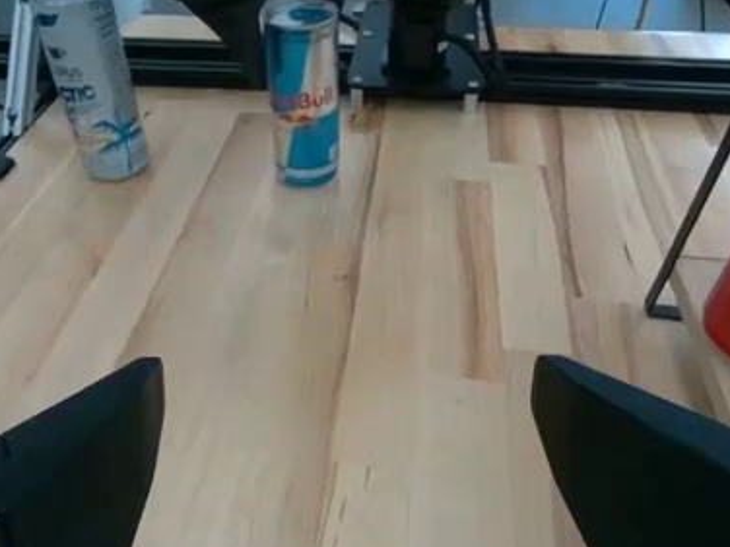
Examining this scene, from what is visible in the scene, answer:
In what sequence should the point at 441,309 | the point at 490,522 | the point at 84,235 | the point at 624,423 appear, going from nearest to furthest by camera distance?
the point at 624,423, the point at 490,522, the point at 441,309, the point at 84,235

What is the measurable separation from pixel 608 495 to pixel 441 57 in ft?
1.87

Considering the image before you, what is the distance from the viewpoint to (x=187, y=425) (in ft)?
1.13

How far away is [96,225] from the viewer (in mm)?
468

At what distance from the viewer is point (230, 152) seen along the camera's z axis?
0.55 metres

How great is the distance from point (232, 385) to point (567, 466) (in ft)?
0.95

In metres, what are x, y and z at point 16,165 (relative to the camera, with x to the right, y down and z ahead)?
(-0.307, -0.095, 0.526)

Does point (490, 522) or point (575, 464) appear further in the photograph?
point (490, 522)

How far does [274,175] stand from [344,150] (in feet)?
0.23

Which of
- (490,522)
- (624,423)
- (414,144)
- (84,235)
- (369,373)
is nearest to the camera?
(624,423)

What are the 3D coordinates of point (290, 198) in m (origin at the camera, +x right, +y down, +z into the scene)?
(-0.060, -0.059, 0.500)

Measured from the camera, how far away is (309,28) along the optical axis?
0.42 metres

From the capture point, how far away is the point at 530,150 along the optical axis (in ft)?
1.83

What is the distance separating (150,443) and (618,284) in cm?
40.0

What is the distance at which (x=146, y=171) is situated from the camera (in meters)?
0.52

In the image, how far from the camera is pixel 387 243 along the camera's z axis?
46.3 centimetres

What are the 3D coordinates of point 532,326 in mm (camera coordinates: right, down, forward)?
(104, 33, 410)

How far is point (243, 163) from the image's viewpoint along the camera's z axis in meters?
0.53

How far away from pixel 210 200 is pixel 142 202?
5.5 centimetres

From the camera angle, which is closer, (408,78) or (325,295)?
(325,295)

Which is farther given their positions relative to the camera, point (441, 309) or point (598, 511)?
point (441, 309)

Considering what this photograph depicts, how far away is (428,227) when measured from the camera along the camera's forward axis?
0.48 metres
